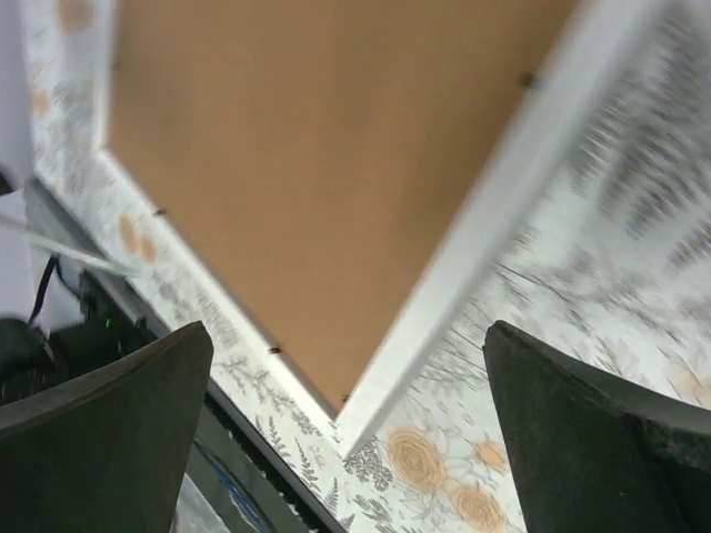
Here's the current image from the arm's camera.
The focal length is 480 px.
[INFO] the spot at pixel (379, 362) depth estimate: 9.8 inches
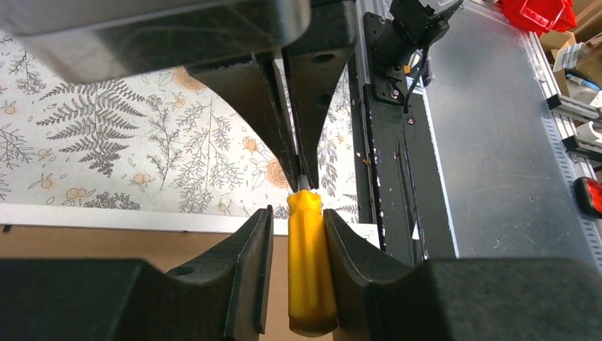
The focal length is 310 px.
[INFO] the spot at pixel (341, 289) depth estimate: 3.3 inches
